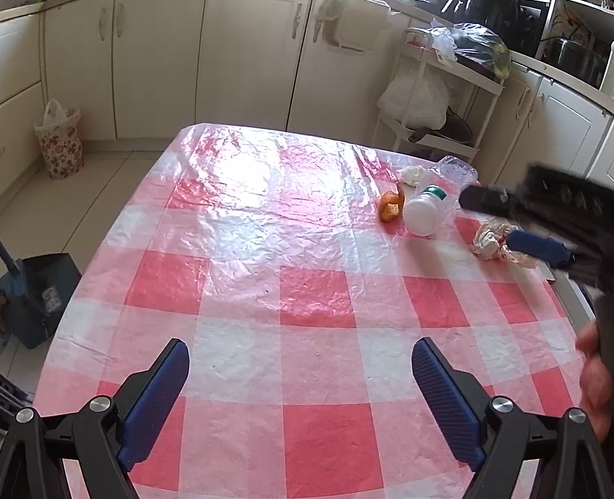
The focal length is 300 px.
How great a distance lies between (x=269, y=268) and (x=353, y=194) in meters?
0.159

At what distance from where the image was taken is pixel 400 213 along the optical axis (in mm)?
338

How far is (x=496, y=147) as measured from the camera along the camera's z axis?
0.922 meters

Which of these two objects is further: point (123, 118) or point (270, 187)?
point (123, 118)

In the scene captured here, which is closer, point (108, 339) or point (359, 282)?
point (108, 339)

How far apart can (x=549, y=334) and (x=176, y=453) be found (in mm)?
351

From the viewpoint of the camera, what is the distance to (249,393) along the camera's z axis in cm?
15.7

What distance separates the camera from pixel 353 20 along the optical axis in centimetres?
74.6

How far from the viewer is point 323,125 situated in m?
1.125

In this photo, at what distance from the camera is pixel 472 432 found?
0.062m

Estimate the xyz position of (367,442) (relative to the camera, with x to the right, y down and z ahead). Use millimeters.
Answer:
(36, 111, 147)

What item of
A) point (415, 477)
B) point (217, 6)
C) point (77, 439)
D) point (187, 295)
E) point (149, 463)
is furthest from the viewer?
point (217, 6)

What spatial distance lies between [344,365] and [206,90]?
44.31 inches

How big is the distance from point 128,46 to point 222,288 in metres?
1.156

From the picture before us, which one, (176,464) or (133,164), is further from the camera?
(133,164)

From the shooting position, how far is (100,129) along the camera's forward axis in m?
1.002

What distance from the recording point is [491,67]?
72.2 centimetres

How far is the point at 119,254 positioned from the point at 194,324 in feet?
0.306

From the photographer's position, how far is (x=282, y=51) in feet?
3.000

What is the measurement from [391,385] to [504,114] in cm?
112.4

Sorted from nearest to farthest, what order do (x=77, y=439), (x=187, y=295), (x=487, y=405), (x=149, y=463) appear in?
(x=77, y=439) → (x=487, y=405) → (x=149, y=463) → (x=187, y=295)

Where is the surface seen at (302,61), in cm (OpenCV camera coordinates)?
(-1.3, -68.3, 94.3)

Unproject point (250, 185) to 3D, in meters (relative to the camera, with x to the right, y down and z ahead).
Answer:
(-0.061, -0.069, 0.315)
